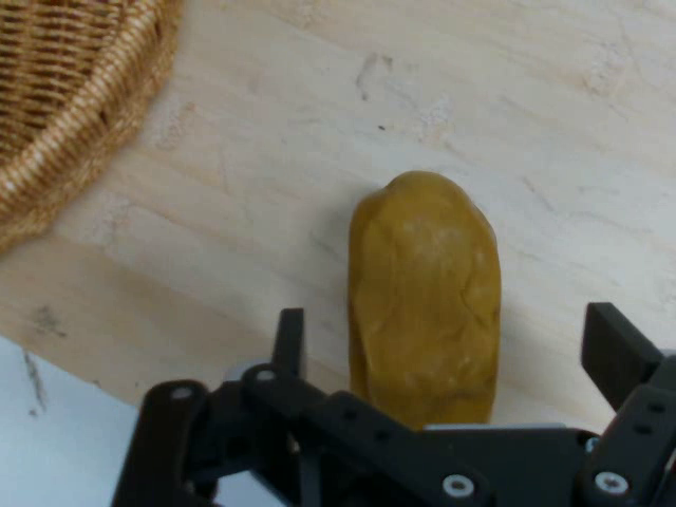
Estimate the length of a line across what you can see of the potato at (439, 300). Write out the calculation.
True span ≈ 4.5 cm
Endpoints: (348, 300), (501, 300)
Span in pixels = 501 - 348 = 153 px
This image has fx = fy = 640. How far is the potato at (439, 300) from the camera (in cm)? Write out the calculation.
Distance from the camera = focal length · true span / span in pixels = 640 · 4.5 / 153 = 18.8 cm
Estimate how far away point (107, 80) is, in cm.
18.4
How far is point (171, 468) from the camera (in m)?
0.105
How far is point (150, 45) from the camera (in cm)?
19.5
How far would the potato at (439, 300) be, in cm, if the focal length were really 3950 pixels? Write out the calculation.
Distance from the camera = focal length · true span / span in pixels = 3950 · 4.5 / 153 = 116.2 cm
